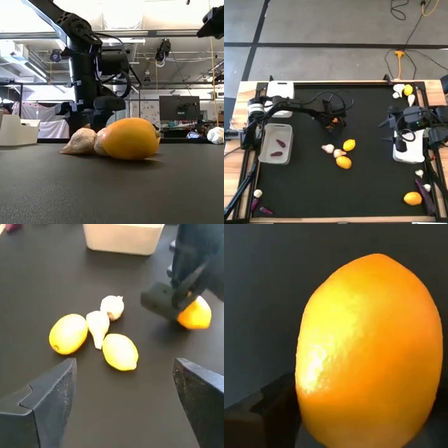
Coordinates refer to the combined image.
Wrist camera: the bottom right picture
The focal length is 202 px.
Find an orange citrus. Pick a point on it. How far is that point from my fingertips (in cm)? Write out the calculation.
Where the fingertips would meet: pixel (359, 373), depth ≈ 11.0 cm
Orange citrus: pixel (369, 351), depth ≈ 6.4 cm
Ahead = object depth − fingertip depth = 6.4 − 11.0 = -4.6 cm
Right of the fingertips ≈ -0.1 cm
Down from the fingertips ≈ -1.5 cm
Total distance = √(ahead² + right² + down²) = √((-4.6)² + (-0.1)² + (-1.5)²) = 4.8 cm
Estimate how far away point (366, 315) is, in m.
0.065
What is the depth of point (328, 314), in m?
0.069
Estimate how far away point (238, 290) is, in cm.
10.8
